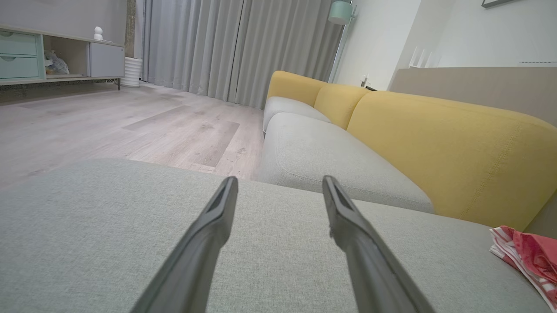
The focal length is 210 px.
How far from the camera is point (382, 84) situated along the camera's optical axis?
1862 millimetres

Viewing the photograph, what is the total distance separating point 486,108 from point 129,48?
11.308 feet

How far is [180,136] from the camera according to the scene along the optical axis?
1567 mm

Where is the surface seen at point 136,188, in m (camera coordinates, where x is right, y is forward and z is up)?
(-0.212, 0.315, -0.035)

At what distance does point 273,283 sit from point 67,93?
263.1 cm

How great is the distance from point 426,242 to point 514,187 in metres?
0.538

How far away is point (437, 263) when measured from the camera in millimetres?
301

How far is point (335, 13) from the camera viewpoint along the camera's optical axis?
2.720m

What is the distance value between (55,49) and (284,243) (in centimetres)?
280.3

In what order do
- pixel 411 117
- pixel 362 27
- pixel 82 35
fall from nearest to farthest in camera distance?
pixel 411 117 → pixel 82 35 → pixel 362 27

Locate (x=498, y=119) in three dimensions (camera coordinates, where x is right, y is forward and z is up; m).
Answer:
(0.688, 0.629, 0.144)

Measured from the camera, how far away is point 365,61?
7.528ft

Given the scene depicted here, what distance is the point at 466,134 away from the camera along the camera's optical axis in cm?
70.2

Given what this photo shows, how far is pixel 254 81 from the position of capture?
3458mm

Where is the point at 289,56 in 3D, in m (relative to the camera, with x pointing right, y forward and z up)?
(0.175, 3.361, 1.739)

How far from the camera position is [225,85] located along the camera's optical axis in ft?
11.321

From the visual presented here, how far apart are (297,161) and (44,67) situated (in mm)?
2079

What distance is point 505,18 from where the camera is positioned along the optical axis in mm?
1136

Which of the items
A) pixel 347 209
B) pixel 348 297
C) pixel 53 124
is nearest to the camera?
pixel 347 209

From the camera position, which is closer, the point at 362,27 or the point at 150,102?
the point at 150,102

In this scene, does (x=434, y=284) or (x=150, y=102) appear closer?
(x=434, y=284)

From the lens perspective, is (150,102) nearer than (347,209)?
No

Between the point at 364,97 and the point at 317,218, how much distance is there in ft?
4.800
